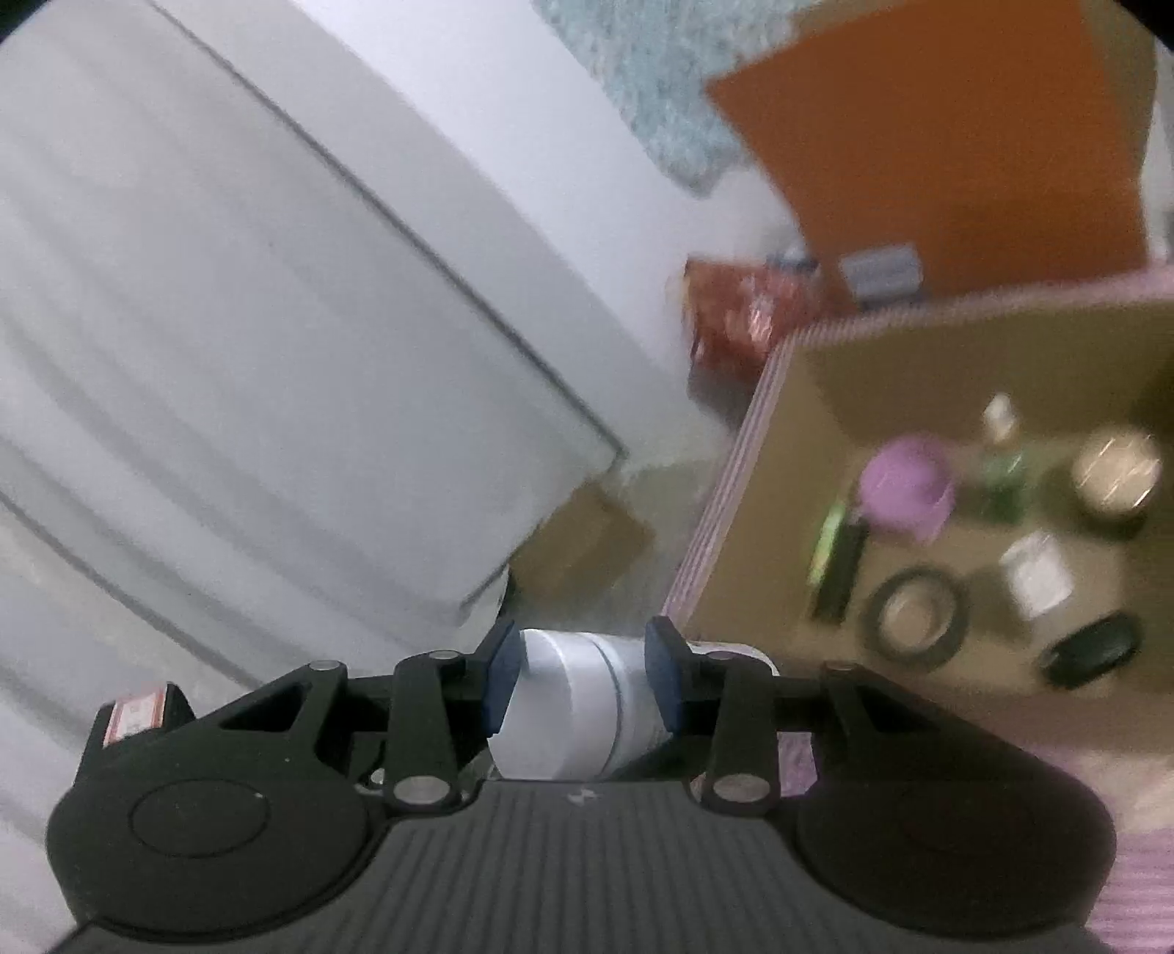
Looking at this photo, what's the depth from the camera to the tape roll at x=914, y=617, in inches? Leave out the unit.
11.1
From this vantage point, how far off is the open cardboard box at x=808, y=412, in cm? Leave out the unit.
34.2
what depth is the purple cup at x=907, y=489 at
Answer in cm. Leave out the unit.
32.9
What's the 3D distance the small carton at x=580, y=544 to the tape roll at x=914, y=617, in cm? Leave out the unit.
94.6
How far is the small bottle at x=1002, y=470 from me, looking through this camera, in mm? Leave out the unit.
240
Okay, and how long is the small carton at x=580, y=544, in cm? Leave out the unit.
32.3
